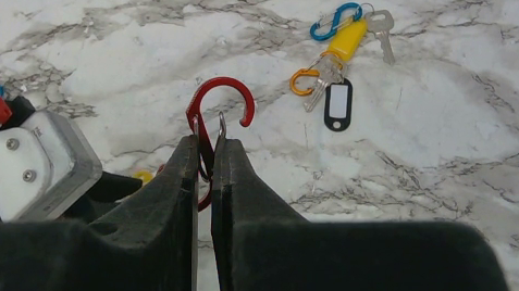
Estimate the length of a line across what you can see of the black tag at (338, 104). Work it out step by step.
True size ≈ 4.1 cm
Edge pixels: (338, 84), (338, 130)
Apparent size = 130 − 84 = 46 px
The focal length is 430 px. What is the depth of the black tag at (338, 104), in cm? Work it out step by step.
Depth = focal length × true size ÷ apparent size = 430 × 4.1 ÷ 46 = 38.3 cm
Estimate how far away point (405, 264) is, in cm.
3.2
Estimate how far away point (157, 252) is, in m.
0.04
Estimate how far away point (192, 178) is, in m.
0.10
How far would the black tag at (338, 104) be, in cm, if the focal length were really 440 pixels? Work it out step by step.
Depth = focal length × true size ÷ apparent size = 440 × 4.1 ÷ 46 = 39.2 cm
